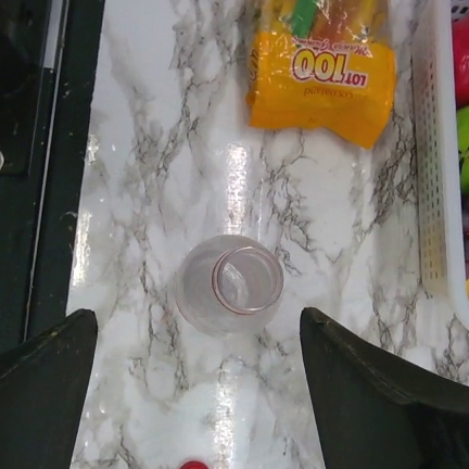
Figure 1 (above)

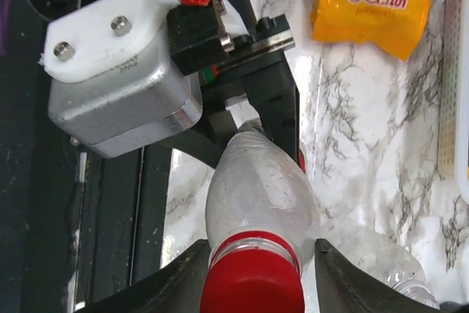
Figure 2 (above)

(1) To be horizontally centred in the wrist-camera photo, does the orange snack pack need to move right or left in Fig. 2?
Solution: left
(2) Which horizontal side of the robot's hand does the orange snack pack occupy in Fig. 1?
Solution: right
